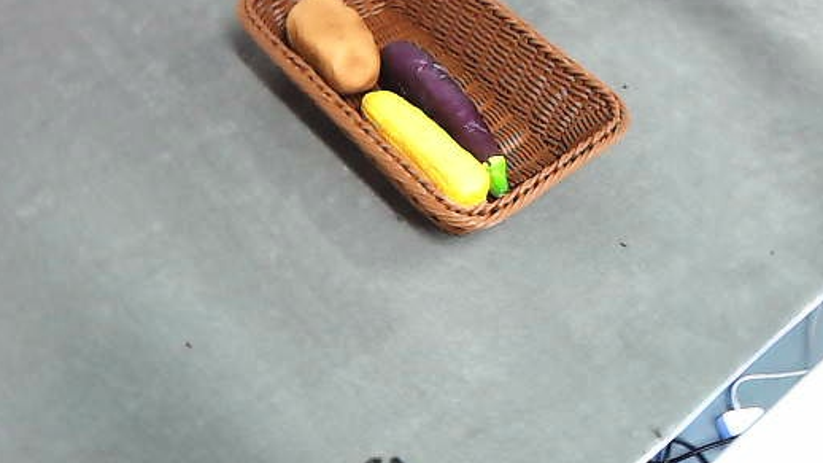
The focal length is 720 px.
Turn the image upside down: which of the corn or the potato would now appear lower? the potato
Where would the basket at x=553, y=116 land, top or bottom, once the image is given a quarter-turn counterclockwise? top
